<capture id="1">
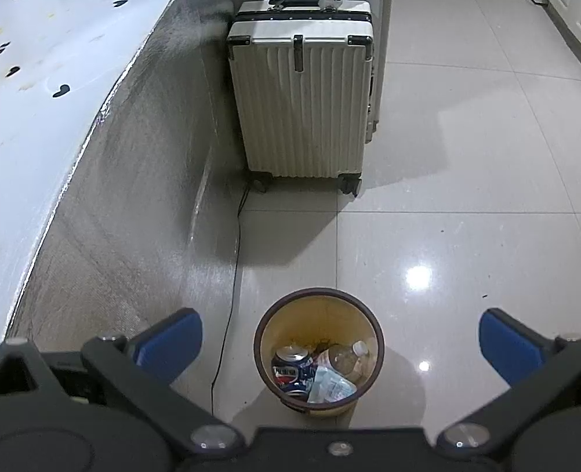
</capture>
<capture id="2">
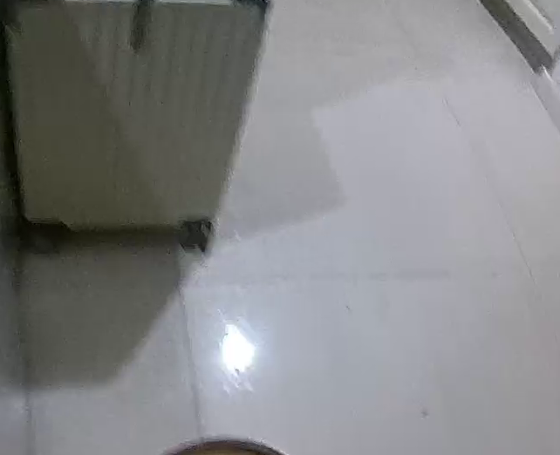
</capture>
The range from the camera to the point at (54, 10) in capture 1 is 68.2 cm.
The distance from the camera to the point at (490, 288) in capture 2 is 133.1 cm.
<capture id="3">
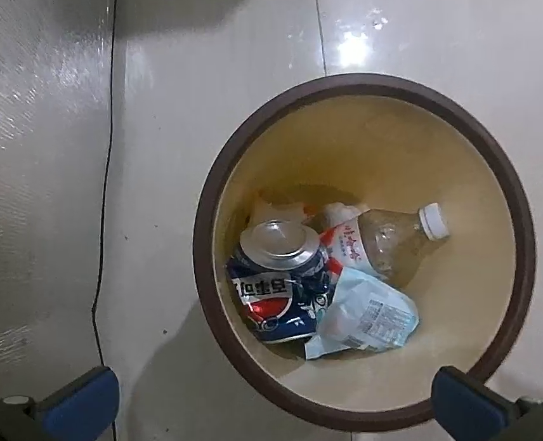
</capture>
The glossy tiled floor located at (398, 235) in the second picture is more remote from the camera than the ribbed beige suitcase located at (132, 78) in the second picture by 48.8 cm.
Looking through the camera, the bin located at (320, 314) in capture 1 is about 90.6 cm away.
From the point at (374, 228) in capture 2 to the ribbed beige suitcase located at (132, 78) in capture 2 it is 65.2 cm.
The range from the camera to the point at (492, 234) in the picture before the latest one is 142.8 cm.
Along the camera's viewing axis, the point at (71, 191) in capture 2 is 101.6 cm out.
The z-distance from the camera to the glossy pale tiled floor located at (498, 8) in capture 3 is 63.6 cm.
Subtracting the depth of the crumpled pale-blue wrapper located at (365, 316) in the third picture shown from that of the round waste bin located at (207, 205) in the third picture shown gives -11.5 cm.
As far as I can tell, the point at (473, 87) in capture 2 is 178.4 cm from the camera.
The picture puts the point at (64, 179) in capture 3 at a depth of 38.9 cm.
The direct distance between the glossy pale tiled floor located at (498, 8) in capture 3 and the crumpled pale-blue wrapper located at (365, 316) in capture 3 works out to 55.4 cm.
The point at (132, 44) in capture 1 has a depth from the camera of 55.0 cm.
